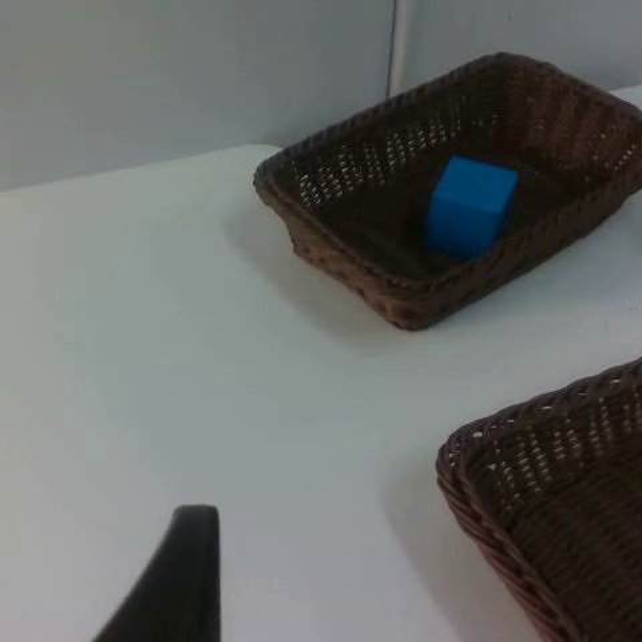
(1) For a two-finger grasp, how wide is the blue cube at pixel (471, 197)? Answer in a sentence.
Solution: To fit around the blue cube at pixel (471, 197), the fingers should spread 2.0 inches.
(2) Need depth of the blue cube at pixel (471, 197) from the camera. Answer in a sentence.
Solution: The estimated depth of the blue cube at pixel (471, 197) from the camera is 23.2 inches.
